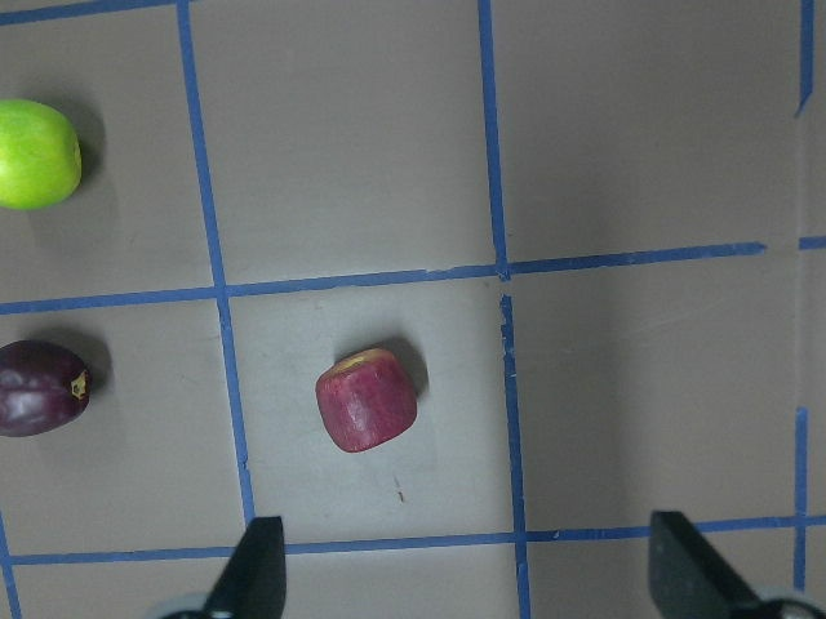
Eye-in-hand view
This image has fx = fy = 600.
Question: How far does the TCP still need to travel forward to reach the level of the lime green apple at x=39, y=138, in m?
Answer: That'd be 0.291m.

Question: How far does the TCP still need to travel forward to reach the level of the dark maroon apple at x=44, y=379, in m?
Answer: That'd be 0.306m.

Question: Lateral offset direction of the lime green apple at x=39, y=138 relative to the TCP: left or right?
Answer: I'm going with left.

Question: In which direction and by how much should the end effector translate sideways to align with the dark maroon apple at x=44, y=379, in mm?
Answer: For the dark maroon apple at x=44, y=379: 307mm left.

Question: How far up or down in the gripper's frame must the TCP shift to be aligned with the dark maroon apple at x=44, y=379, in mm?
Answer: You'd move 31mm down.

